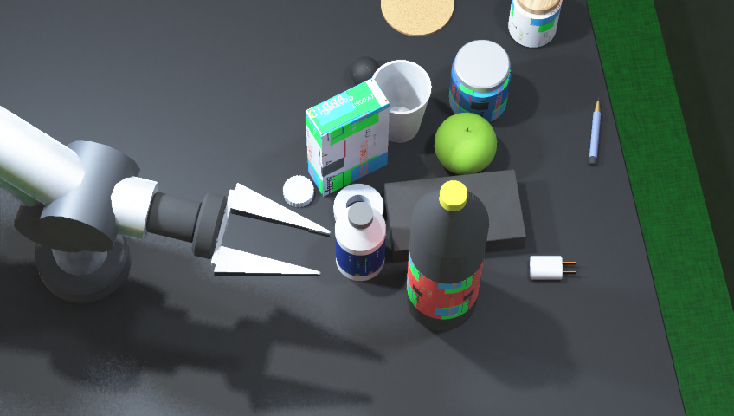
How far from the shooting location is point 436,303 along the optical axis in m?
2.243

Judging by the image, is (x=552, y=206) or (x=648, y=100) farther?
(x=648, y=100)

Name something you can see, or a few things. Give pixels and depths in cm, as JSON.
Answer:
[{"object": "cup", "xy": [404, 97], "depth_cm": 242.5}, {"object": "charger", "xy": [548, 267], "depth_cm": 233.8}]

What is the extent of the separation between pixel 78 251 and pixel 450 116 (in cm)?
50.8

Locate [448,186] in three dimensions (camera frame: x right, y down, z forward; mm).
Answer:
(89, -23, 2061)

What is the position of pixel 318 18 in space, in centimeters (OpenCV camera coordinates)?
(-6.4, -25.0, 250.2)

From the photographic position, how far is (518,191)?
2.401 meters

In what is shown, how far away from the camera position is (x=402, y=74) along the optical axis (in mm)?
2382

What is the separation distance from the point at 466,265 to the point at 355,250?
17.5 centimetres

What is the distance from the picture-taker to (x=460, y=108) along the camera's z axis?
2.413 metres

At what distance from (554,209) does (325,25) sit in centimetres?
39.4

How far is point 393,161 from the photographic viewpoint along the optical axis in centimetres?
241.8

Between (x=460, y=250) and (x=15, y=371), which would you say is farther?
(x=15, y=371)

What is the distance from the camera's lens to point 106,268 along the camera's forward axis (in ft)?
7.602

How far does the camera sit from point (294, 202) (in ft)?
7.807

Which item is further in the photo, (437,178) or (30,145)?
(437,178)

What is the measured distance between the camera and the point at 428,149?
7.956ft

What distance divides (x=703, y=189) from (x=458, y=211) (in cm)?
119.7
